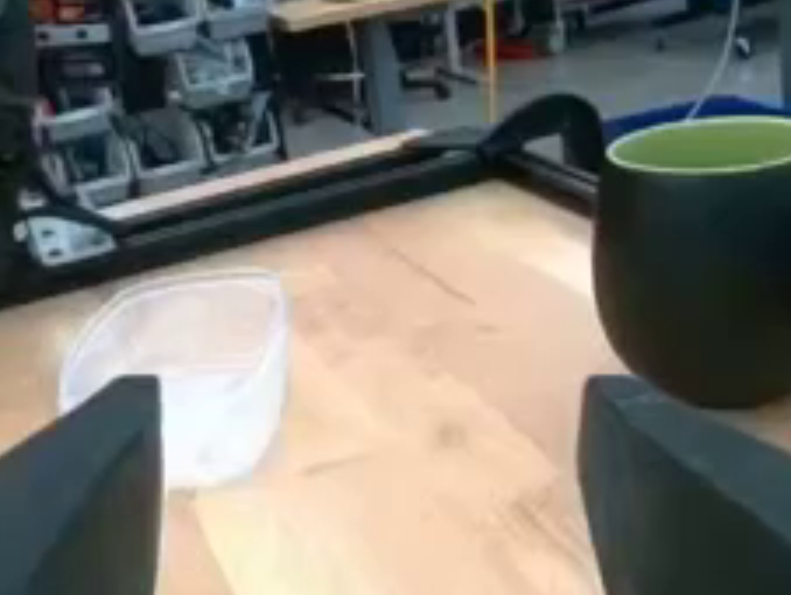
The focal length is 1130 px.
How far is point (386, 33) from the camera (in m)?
2.646
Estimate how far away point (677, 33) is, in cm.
454.3
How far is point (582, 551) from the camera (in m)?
0.395
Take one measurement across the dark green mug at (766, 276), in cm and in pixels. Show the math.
Actual span ≈ 12.1 cm
Edges: (766, 117), (766, 400)
Span in pixels = 400 - 117 = 283 px
